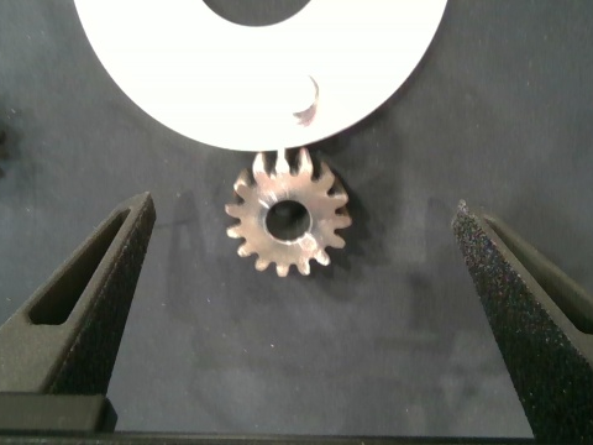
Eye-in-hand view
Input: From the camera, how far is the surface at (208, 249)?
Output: 162mm
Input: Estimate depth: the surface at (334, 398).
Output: 175mm
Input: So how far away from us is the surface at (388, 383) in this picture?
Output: 174mm
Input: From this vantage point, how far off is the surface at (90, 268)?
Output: 94mm
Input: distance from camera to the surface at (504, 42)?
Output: 153mm
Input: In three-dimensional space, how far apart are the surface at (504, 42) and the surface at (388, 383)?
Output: 143mm
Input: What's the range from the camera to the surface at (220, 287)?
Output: 164mm
